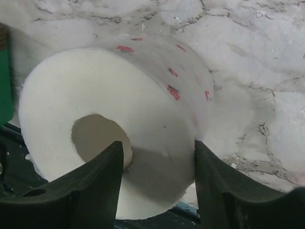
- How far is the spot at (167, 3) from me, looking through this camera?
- 210 millimetres
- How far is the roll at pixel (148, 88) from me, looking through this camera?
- 118 millimetres
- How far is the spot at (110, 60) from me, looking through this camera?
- 119 millimetres
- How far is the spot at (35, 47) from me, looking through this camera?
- 271 millimetres
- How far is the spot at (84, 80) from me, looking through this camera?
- 129 millimetres
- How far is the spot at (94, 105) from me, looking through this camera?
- 133 millimetres
